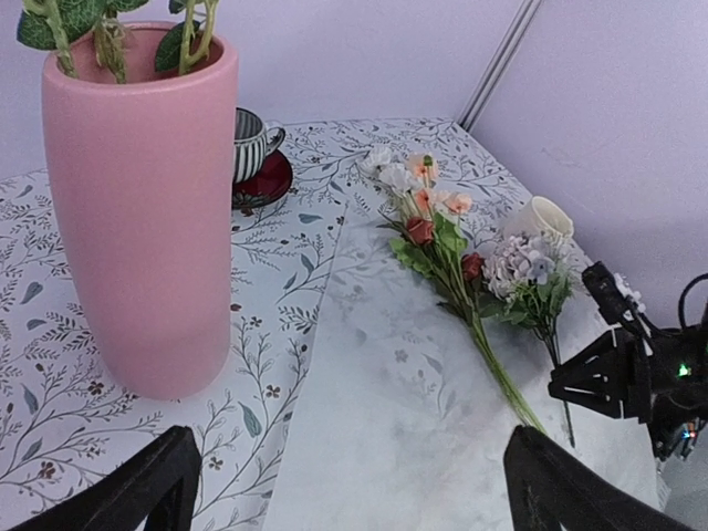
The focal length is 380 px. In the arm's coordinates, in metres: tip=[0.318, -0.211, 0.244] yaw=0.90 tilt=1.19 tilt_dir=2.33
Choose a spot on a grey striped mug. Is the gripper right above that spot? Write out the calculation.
Grey striped mug: at (253, 142)
Spot straight below the gripper: (258, 502)
Gap right in the image ≈ -0.073 m
Gap up in the image ≈ 0.365 m
Image right, in the arm's axes = (cos(yaw), sin(yaw)) = (cos(0.90), sin(0.90)) = (0.622, 0.783)
Image up, in the arm's axes = (-sin(yaw), cos(yaw)) = (-0.783, 0.622)
Move = gap right · image right + gap up · image up = -0.073 · (0.622, 0.783) + 0.365 · (-0.783, 0.622) = (-0.331, 0.170) m
Target = tip + move = (0.318, -0.211) + (-0.331, 0.170) = (-0.013, -0.041) m
Distance to move = √((-0.331)² + 0.170²) = 0.372 m
Lined up (within 0.02 m)? 0.372 ≥ 0.02, so no
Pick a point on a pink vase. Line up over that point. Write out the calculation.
Pink vase: at (144, 221)
Spot straight below the gripper: (258, 502)
Gap right in the image ≈ -0.087 m
Gap up in the image ≈ 0.085 m
Image right, in the arm's axes = (cos(yaw), sin(yaw)) = (cos(0.90), sin(0.90)) = (0.622, 0.783)
Image up, in the arm's axes = (-sin(yaw), cos(yaw)) = (-0.783, 0.622)
Move = gap right · image right + gap up · image up = -0.087 · (0.622, 0.783) + 0.085 · (-0.783, 0.622) = (-0.121, -0.015) m
Target = tip + move = (0.318, -0.211) + (-0.121, -0.015) = (0.197, -0.226) m
Distance to move = √((-0.121)² + (-0.015)²) = 0.122 m
Already lined up (within 0.02 m)? 0.122 ≥ 0.02, so no
